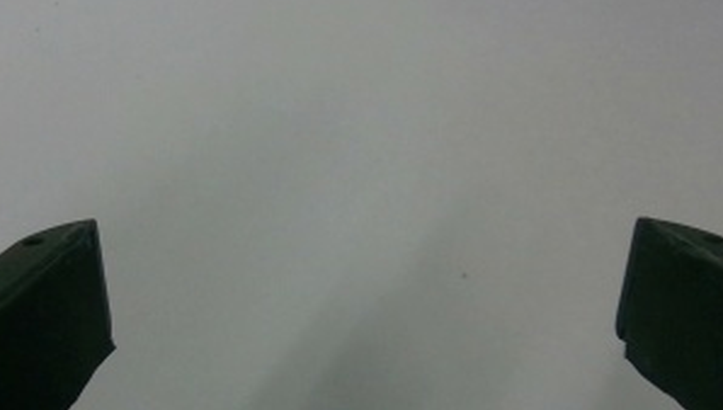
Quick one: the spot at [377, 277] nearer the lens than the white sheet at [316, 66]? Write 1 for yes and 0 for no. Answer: 1
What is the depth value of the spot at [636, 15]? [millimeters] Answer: 223
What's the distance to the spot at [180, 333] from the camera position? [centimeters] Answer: 15.1
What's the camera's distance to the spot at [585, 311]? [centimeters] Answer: 15.9
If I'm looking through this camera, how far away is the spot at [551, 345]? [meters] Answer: 0.154
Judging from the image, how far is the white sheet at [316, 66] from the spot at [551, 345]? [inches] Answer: 5.1
